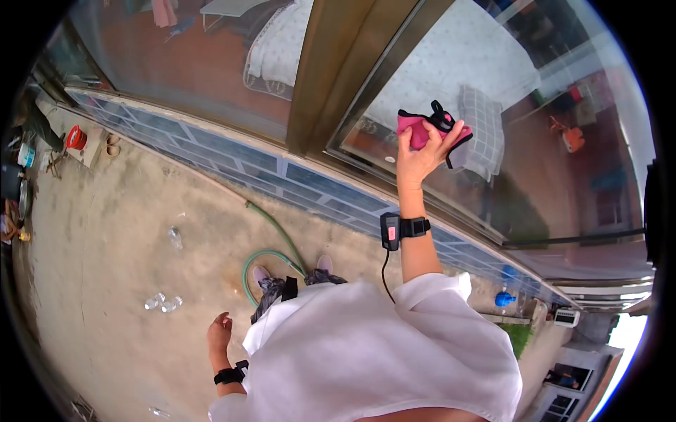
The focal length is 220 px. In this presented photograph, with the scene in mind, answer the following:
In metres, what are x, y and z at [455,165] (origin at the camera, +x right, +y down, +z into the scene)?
(0.212, -0.082, 0.321)

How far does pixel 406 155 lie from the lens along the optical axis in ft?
1.153

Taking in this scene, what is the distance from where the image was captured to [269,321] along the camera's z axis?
1.203 ft

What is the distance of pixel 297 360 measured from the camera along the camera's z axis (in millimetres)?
218

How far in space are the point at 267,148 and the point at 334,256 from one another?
91.1 centimetres

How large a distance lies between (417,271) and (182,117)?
0.789 meters

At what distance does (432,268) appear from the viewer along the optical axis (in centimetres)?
37.6

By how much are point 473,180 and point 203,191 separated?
7.510 feet

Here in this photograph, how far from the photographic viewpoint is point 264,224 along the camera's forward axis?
1295mm

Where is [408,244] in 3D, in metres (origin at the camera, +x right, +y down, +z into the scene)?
(0.144, 0.059, 0.387)

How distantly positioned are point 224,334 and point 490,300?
239.3 cm

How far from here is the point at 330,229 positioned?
1409 mm

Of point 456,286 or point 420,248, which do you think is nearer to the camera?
point 456,286

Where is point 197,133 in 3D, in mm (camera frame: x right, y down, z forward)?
(-460, -275, 602)

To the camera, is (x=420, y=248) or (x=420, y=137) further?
(x=420, y=248)

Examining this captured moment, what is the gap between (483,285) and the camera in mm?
1666

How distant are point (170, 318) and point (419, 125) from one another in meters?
1.652

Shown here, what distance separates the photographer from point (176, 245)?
1093 mm

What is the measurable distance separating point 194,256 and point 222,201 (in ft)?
1.294

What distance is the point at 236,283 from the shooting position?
120.7 centimetres
